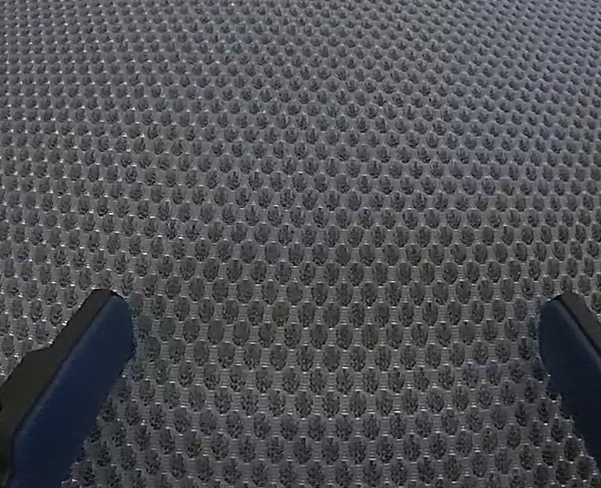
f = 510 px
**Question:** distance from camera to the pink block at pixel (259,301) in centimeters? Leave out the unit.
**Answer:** not in this picture

**Question:** Where in the image do you see the grey mat, and how far from the camera (in centimeters)?
**Answer:** (381,105), 16.9 centimeters

**Question:** Depth check: which is nearer the camera, the point at (537,9) or the point at (331,207)?
**Answer:** point at (331,207)

